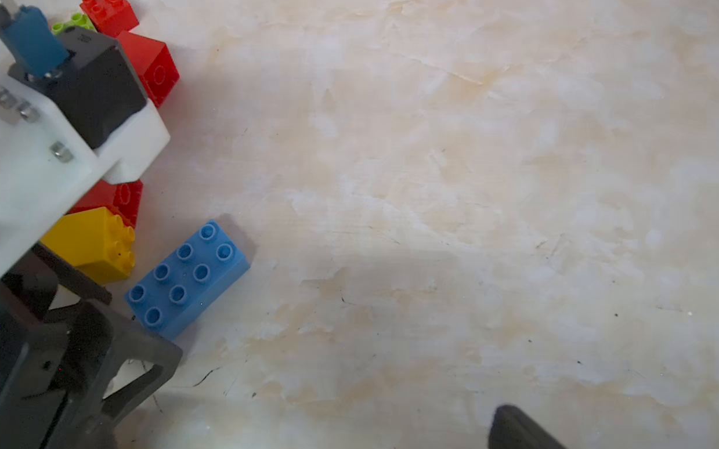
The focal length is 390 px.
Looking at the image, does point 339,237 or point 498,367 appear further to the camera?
point 339,237

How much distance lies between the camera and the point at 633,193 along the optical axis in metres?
0.28

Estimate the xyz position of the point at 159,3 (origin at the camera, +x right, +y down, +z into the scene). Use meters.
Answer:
(-0.180, -0.185, 0.321)

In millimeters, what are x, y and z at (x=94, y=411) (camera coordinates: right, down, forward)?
(-98, 64, 132)

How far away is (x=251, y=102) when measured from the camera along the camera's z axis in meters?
0.28

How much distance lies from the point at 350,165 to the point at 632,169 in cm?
18.2

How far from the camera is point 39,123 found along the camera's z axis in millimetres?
118

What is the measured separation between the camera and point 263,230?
246 millimetres

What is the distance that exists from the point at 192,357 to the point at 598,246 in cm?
24.7

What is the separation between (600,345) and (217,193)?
0.24 metres

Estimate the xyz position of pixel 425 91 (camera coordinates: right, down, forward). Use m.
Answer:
(0.046, -0.093, 0.299)

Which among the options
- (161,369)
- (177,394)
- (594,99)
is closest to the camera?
(161,369)

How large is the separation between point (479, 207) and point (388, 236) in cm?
6.2

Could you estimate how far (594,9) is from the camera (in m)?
0.34

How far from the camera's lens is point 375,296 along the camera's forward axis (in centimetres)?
23.5

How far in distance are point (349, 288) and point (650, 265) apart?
17.6cm

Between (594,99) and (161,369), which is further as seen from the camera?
(594,99)

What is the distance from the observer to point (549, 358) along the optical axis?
23.0cm

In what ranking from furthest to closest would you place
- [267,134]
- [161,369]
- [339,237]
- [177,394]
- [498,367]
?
[267,134] → [339,237] → [498,367] → [177,394] → [161,369]

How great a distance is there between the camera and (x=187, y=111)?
27.8 centimetres

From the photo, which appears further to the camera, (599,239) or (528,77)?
(528,77)

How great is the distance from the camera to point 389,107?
29.1 cm

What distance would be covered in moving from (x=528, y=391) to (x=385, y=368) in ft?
0.24
